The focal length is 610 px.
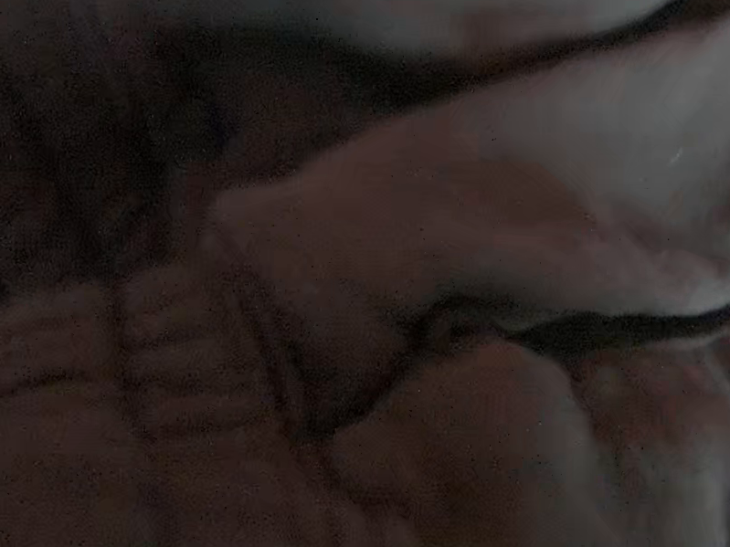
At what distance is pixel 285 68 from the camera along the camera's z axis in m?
0.153

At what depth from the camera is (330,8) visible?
0.147 meters

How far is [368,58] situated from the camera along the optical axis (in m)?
0.153

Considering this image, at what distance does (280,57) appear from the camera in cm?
15.2

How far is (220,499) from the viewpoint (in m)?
0.106

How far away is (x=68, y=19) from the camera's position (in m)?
0.137

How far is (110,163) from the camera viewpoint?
145 millimetres

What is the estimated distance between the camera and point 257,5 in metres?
0.145
